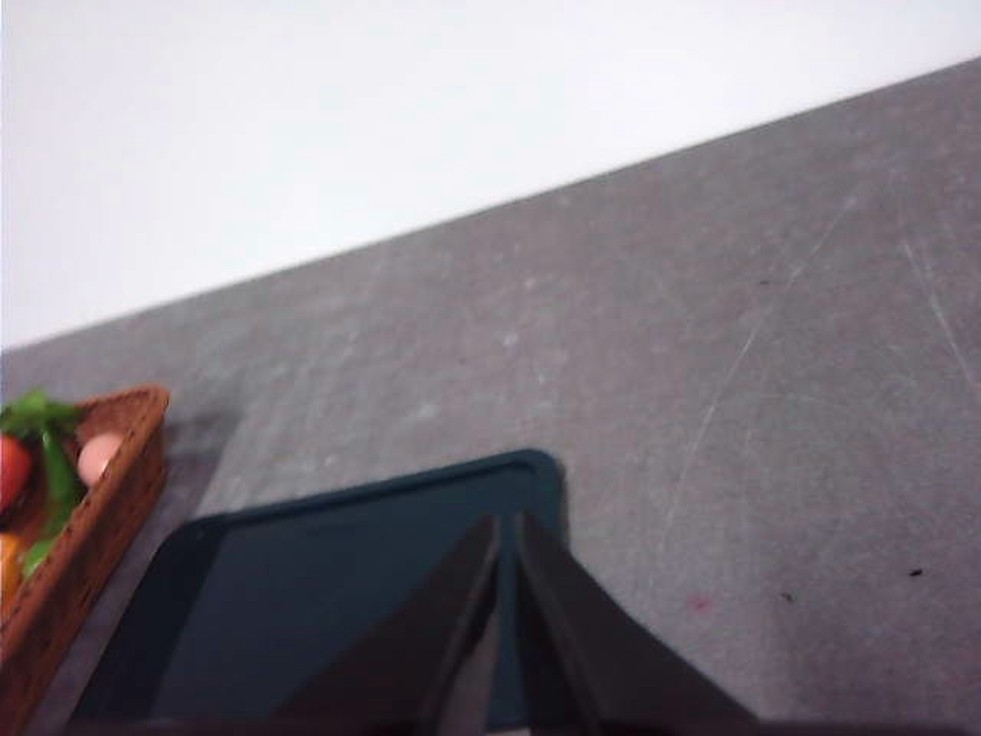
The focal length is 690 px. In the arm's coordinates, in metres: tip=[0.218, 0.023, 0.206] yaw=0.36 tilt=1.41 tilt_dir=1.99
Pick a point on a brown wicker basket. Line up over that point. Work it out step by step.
Brown wicker basket: pixel (52, 601)
Spot straight below the gripper: below the image
Error right in the image ≈ -0.311 m
Error up in the image ≈ 0.171 m
Image right, in the arm's axes = (cos(yaw), sin(yaw)) = (cos(0.36), sin(0.36)) = (0.936, 0.352)
Image up, in the arm's axes = (-sin(yaw), cos(yaw)) = (-0.352, 0.936)
Move = error right × image right + error up × image up = -0.311 × (0.936, 0.352) + 0.171 × (-0.352, 0.936) = (-0.351, 0.051) m
Target = tip + move = (0.218, 0.023) + (-0.351, 0.051) = (-0.133, 0.074) m
Length of the move = √((-0.351)² + 0.051²) = 0.355 m
Already lined up (within 0.02 m)? 0.355 ≥ 0.02, so no
